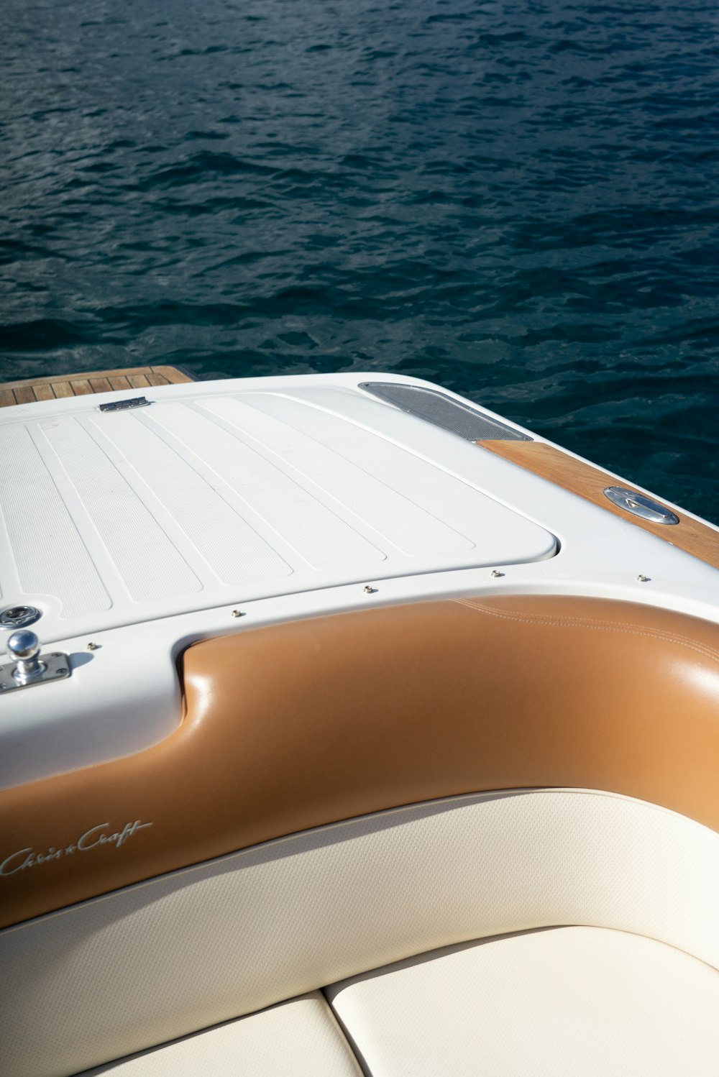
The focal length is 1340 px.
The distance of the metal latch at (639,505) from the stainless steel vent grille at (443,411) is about 1.7 ft.
